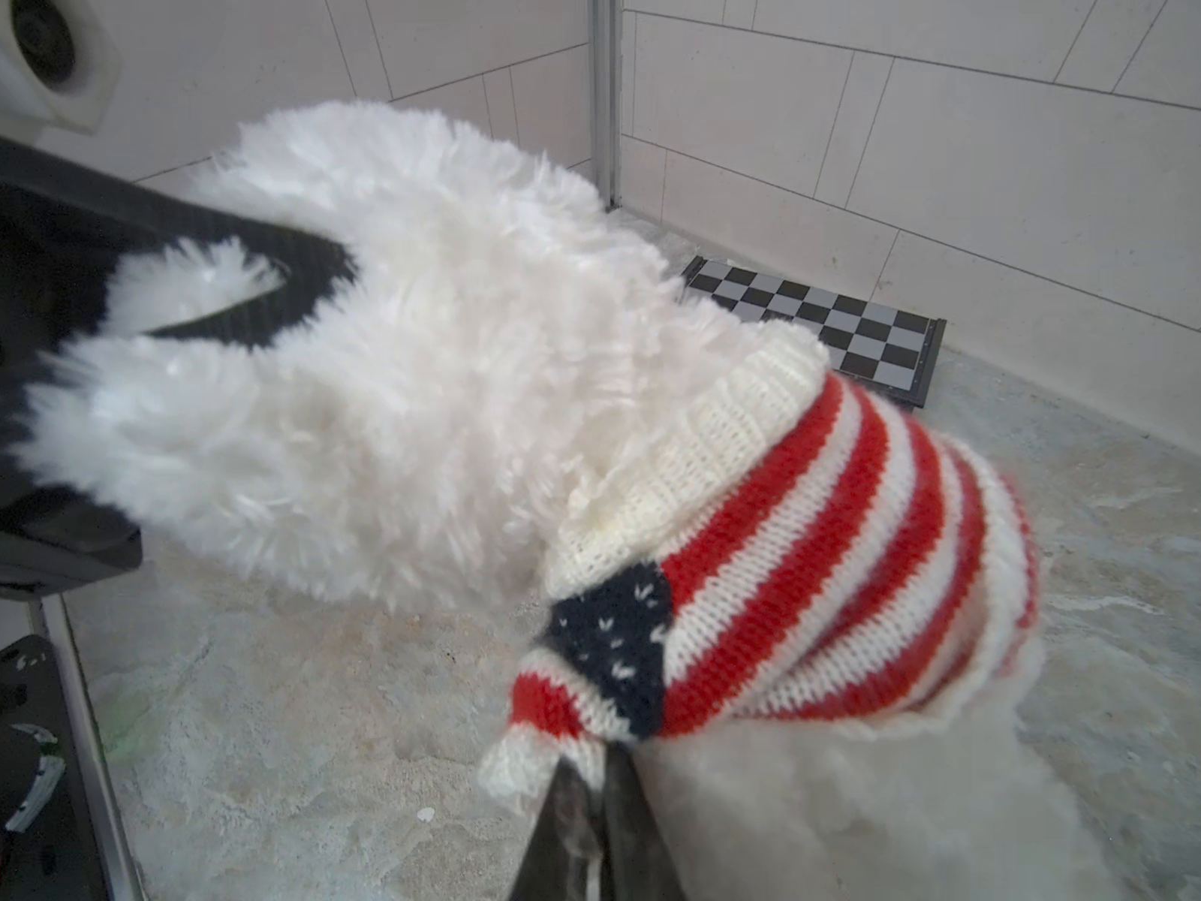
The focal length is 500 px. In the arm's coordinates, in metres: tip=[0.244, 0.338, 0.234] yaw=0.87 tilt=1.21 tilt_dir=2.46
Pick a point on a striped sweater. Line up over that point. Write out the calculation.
Striped sweater: at (798, 571)
Going straight down, the gripper lands at: (578, 775)
Error right in the picture ≈ 0.036 m
Error up in the picture ≈ 0.018 m
Picture right, in the arm's axes = (cos(yaw), sin(yaw)) = (cos(0.87), sin(0.87)) = (0.645, 0.764)
Picture up, in the arm's axes = (-sin(yaw), cos(yaw)) = (-0.764, 0.645)
Move = error right · picture right + error up · picture up = 0.036 · (0.645, 0.764) + 0.018 · (-0.764, 0.645) = (0.009, 0.039) m
Target = tip + move = (0.244, 0.338) + (0.009, 0.039) = (0.253, 0.377) m
Distance to move = √(0.009² + 0.039²) = 0.040 m
Lined up already (within 0.02 m)? 0.040 ≥ 0.02, so no
